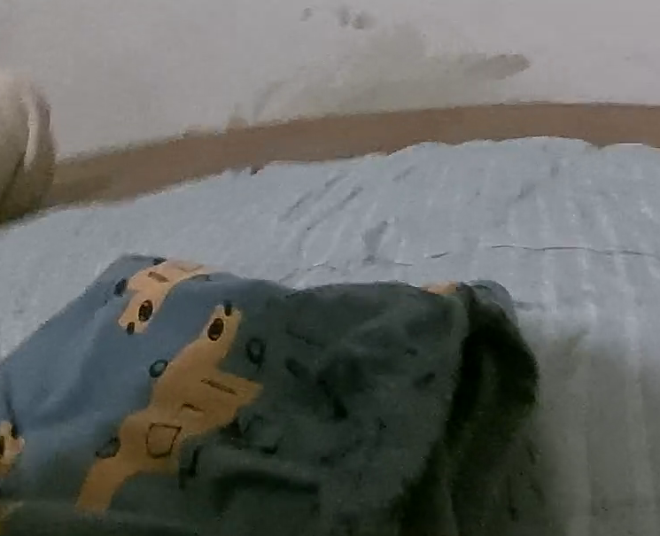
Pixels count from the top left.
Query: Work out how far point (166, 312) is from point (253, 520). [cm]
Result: I get 11.8 centimeters.
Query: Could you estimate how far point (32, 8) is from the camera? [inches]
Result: Point (32, 8) sits about 65.0 inches away.
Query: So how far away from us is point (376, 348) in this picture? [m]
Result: 0.203 meters.
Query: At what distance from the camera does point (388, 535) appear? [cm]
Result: Its depth is about 13.7 centimeters.
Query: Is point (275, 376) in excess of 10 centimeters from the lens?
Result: Yes
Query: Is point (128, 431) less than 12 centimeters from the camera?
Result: No
